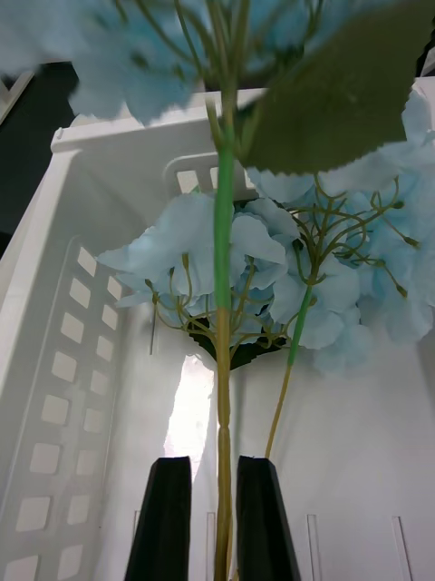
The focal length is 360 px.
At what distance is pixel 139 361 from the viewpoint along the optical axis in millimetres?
276

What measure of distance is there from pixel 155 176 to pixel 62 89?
2.23m

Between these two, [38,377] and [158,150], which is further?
[158,150]

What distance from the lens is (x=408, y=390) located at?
0.765 ft

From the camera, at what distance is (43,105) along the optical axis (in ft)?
6.50

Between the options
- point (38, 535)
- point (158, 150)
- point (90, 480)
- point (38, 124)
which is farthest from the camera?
point (38, 124)

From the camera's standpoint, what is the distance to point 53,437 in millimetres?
198

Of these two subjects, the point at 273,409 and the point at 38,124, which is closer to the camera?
the point at 273,409

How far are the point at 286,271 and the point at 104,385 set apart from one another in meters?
0.15

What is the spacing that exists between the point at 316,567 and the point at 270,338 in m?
0.13

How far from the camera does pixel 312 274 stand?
21.2 cm

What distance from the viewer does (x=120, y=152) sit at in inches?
10.03

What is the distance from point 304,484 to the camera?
0.715 ft

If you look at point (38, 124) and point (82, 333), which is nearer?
point (82, 333)

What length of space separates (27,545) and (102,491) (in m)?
0.06

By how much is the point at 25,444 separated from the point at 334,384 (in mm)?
190

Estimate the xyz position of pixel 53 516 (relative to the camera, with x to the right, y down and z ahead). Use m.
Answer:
(-0.088, 0.123, 0.192)

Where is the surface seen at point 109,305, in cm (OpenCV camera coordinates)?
(-8.2, 1.1, 27.5)

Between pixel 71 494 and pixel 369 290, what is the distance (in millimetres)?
229

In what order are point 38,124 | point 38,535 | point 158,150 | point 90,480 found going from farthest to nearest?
1. point 38,124
2. point 158,150
3. point 90,480
4. point 38,535

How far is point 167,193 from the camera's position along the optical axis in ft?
0.93

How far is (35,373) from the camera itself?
192mm

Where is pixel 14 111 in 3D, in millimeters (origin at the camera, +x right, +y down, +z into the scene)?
(-1150, -1027, 2009)
